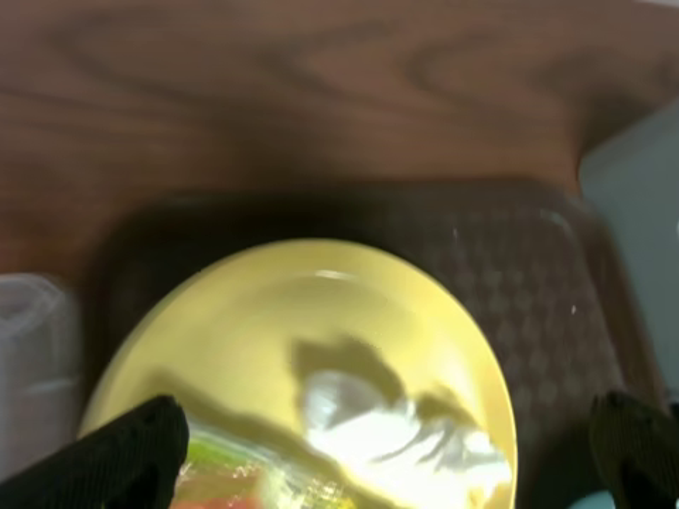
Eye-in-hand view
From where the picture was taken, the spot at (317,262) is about 0.223 meters away.
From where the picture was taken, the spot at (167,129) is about 0.247 meters away.
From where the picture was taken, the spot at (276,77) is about 0.272 meters away.
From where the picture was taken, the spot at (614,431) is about 0.082 meters away.
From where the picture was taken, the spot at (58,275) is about 0.212 meters away.
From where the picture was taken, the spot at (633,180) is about 0.261 meters away.
